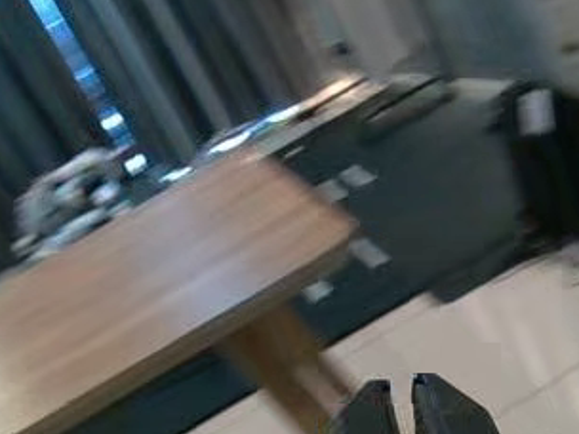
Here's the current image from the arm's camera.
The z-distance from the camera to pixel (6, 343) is 0.834 metres.
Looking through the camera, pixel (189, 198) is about 1.021 metres away.
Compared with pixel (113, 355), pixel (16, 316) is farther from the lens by 0.268 metres.
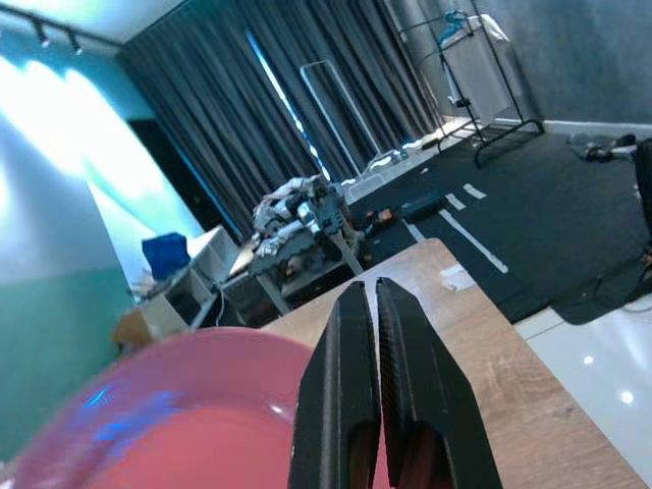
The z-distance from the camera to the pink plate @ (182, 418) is 0.203 metres.
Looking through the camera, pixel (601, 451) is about 0.212 metres away.
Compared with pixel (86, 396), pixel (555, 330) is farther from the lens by 0.925 metres.
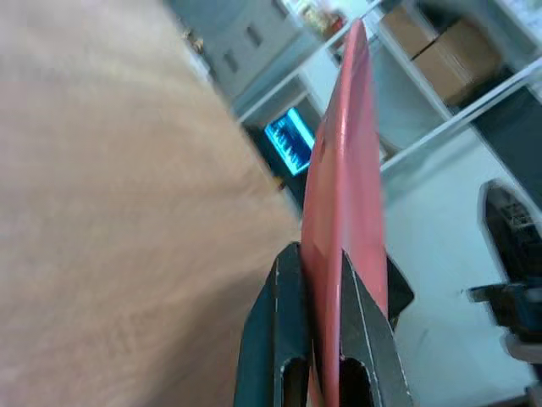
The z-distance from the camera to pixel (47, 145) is 0.178 metres.
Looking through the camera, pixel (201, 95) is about 0.364 metres away.
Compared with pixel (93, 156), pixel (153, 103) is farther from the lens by 0.080 metres.
